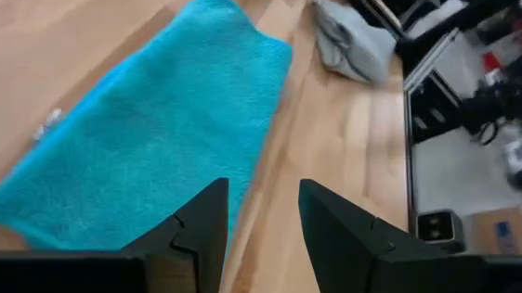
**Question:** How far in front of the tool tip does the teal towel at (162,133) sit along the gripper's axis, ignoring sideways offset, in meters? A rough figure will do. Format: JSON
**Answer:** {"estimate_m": 0.13}

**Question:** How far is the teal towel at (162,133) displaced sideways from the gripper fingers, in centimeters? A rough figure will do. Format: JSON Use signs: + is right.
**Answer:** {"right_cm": -7}

